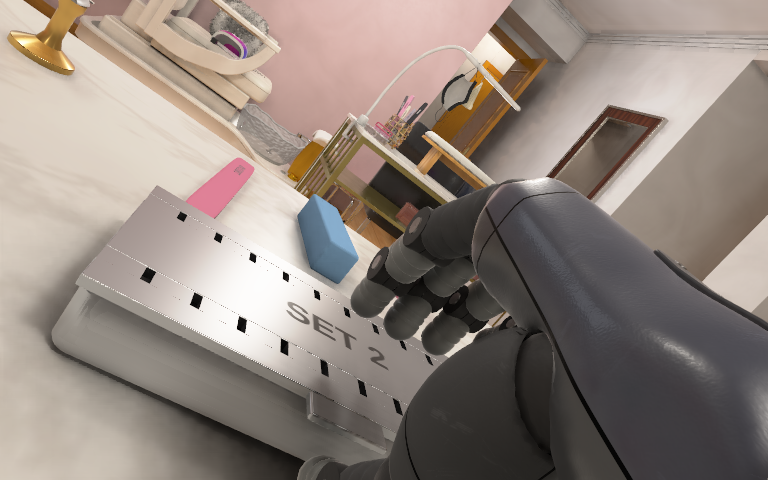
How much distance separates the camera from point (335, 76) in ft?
12.511

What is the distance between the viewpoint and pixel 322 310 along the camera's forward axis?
9.18 inches

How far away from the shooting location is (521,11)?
4.527m

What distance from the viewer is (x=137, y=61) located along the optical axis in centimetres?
302.4

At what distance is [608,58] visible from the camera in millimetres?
4229

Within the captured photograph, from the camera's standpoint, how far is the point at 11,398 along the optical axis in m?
0.135

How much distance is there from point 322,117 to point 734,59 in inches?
102.00

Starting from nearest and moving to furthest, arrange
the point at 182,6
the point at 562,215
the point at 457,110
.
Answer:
the point at 562,215 < the point at 182,6 < the point at 457,110

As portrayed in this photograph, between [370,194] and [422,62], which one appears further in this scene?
[422,62]

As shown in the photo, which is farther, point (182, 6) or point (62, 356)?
point (182, 6)

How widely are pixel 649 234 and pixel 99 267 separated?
3.533 metres

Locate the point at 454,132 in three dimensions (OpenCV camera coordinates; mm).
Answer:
(831, -1268, 6338)

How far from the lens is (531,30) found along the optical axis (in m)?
4.648

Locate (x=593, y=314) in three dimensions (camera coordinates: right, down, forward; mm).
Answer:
(34, 12, 88)

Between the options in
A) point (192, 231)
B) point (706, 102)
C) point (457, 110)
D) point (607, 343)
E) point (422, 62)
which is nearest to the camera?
point (607, 343)

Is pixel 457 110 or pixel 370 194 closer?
pixel 370 194

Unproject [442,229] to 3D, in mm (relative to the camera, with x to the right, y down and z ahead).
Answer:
(18, -3, 165)

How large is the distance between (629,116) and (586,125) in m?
0.425

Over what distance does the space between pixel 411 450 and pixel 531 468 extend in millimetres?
24

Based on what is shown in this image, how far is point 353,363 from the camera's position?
8.24 inches

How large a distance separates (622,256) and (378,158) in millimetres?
4026

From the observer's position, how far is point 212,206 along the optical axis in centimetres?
32.4

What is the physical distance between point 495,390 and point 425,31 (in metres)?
4.007
